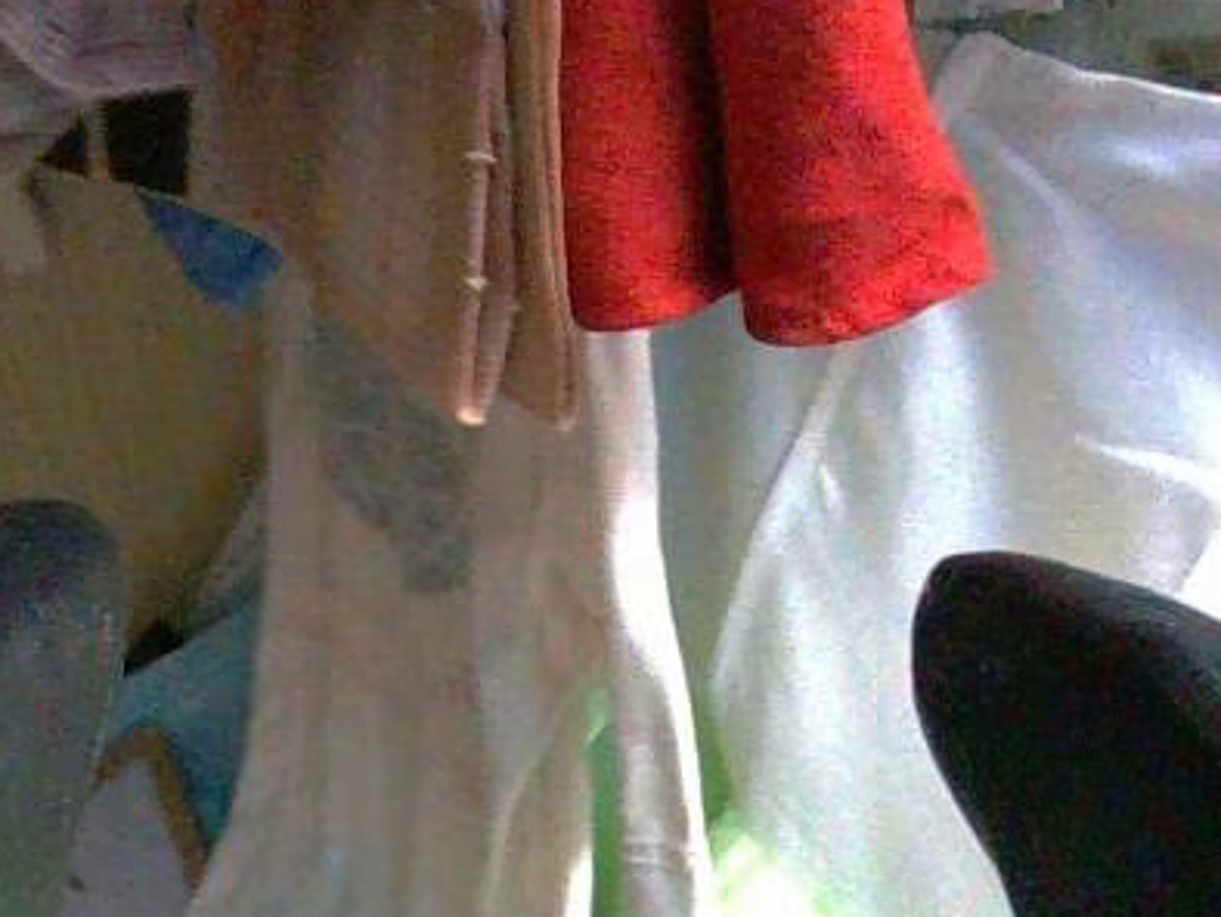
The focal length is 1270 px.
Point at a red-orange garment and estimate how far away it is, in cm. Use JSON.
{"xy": [779, 165], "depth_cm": 15.3}
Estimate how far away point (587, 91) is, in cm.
15.6
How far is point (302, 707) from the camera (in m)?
0.554
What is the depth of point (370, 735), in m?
0.511
